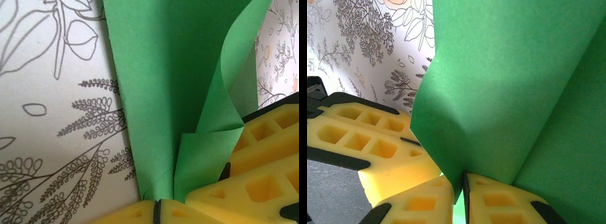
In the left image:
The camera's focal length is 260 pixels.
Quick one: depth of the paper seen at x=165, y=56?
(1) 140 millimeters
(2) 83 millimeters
2
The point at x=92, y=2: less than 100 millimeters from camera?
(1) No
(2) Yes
2
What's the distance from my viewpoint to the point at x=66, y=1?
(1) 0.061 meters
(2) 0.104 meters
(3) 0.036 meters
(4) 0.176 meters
1
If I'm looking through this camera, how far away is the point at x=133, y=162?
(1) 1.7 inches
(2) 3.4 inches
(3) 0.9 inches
2
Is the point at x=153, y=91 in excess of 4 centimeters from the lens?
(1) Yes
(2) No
1
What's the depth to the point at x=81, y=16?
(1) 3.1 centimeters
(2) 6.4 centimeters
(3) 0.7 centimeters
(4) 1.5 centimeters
2
